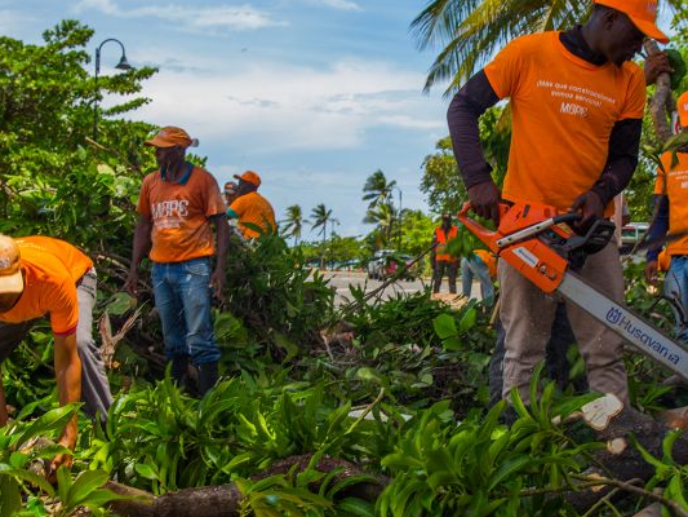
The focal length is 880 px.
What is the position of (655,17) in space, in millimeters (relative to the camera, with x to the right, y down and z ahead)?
(1296, -1003, 3654)

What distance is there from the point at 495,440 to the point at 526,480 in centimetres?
16

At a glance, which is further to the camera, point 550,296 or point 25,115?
point 25,115

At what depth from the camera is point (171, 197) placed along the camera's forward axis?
20.9ft

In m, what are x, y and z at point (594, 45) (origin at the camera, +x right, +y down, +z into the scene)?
(1.05, -0.89, 3.69)

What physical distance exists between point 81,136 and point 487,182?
24.4 metres

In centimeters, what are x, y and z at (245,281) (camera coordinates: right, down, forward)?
(-80, 18, 725)

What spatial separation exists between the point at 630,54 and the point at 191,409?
8.23 ft

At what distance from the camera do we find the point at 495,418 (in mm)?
3013

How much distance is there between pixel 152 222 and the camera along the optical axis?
660 centimetres

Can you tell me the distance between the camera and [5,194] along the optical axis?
7.08 meters

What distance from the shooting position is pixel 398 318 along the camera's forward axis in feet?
23.3

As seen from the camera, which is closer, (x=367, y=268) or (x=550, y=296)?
(x=550, y=296)

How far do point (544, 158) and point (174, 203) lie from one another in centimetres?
333

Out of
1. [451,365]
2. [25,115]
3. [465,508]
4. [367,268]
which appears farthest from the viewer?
[25,115]

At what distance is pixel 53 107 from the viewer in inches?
1060

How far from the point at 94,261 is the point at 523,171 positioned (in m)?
4.23

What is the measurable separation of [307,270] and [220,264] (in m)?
1.15

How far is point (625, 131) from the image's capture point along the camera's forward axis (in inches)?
152

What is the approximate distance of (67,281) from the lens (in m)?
4.25

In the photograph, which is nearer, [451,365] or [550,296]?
[550,296]

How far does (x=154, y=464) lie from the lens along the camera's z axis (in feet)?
12.3

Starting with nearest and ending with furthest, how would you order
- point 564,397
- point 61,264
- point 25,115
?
point 564,397
point 61,264
point 25,115
